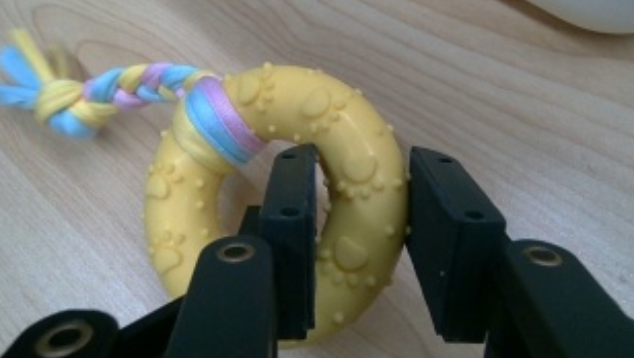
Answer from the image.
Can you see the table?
Yes.
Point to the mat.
The camera can't see the mat from here.
